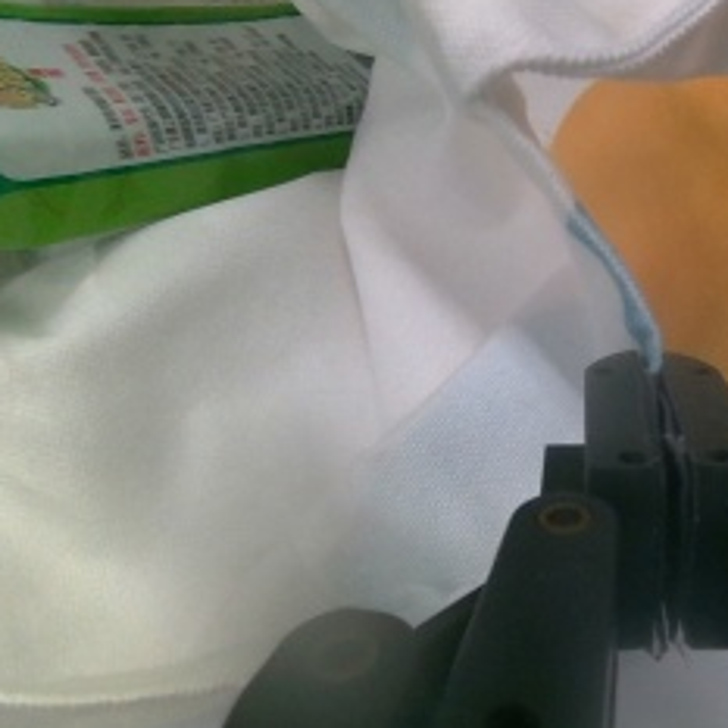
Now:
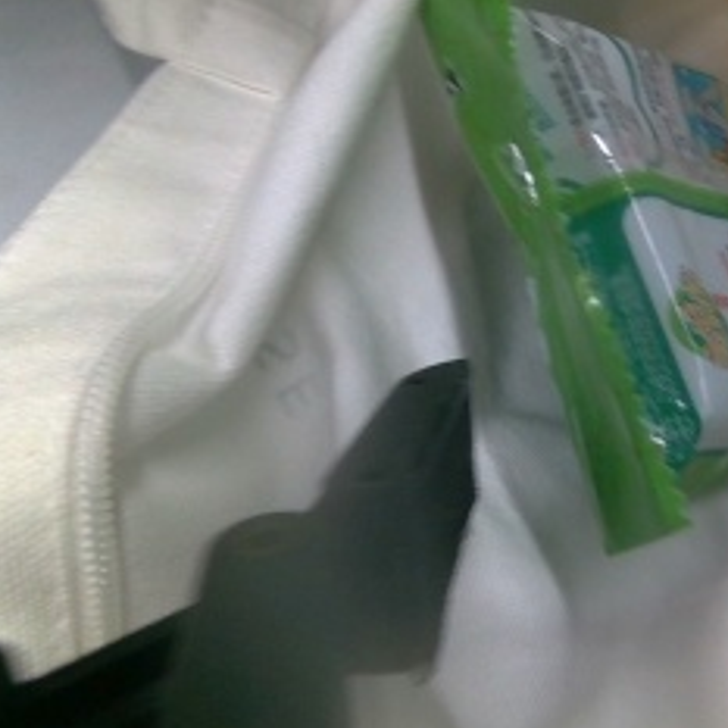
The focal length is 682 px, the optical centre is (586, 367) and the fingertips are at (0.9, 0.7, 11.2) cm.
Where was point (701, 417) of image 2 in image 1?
out of view
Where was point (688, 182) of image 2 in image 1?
[23, 3]
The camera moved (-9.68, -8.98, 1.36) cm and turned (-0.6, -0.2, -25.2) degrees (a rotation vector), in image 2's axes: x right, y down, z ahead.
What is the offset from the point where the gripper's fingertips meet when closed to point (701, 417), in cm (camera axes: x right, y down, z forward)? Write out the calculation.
Match in image 1: out of view, so can't triangulate
Depth ~ 10.8 cm
Right of the camera = (x - centre x) * depth / focal length = (701 - 586) * 10.8 / 682 = 1.8 cm
Down from the camera = (y - centre y) * depth / focal length = (417 - 367) * 10.8 / 682 = 0.8 cm
From the fingertips = (right, down, depth) - fingertips = (1.8, 0.8, 10.8) - (0.9, 0.7, 11.2) = (0.9, 0.1, -0.4) cm
Would the fingertips close on that exact spot? yes
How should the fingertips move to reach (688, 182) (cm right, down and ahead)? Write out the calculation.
Match in image 1: (23, 3)
Lens distortion: small
With the camera's turn undone = (23, 3) rotated by (0.6, 0.2, 25.2) degrees = (234, -211)
Parallax in x = 234 - 688 = -454 px
Pixels from centre = 234 - 586 = -352 px
Depth = (focal length * move right - pixels from centre * move ahead) / parallax = (682 * (-9.68) - (-352) * 1.36) / (-454) = (-6601.76 - (-478.72)) / (-454) = -6123.04 / (-454) = 13.5 cm
Right of the camera = (x - centre x) * depth / focal length = (688 - 586) * 13.5 / 682 = 2.0 cm
Down from the camera = (y - centre y) * depth / focal length = (182 - 367) * 13.5 / 682 = -3.7 cm
From the fingertips = (right, down, depth) - fingertips = (2.0, -3.7, 13.5) - (0.9, 0.7, 11.2) = (1.1, -4.4, 2.3) cm
Would the fingertips close on that exact spot? no
